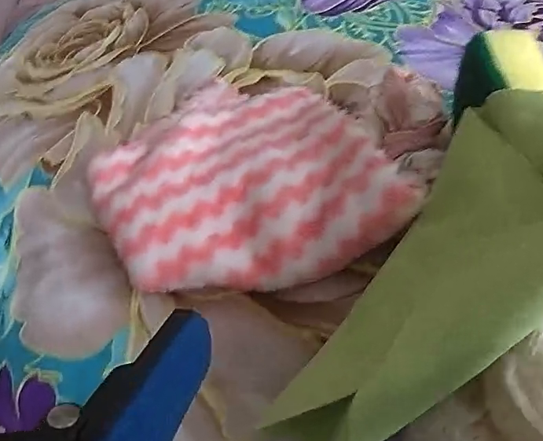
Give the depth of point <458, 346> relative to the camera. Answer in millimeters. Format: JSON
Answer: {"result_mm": 120}
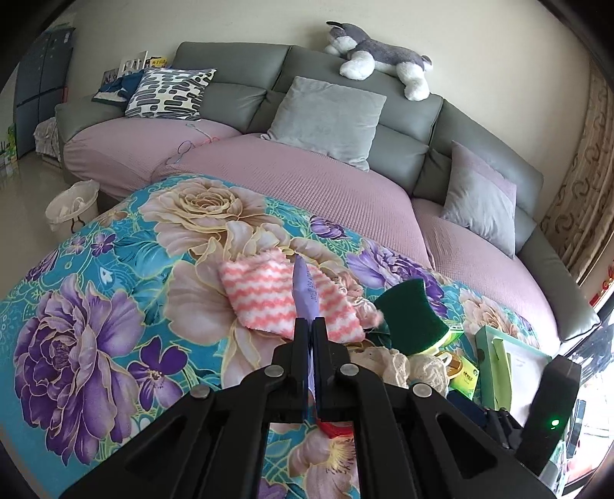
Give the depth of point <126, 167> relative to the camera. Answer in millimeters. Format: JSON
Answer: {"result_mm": 532}
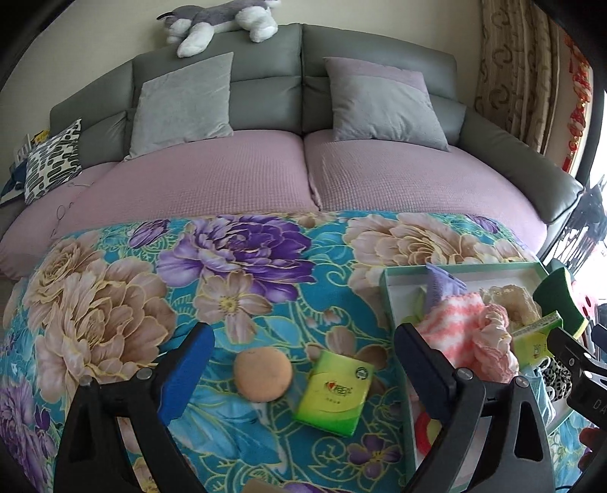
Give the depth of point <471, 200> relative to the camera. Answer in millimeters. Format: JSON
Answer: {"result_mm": 414}
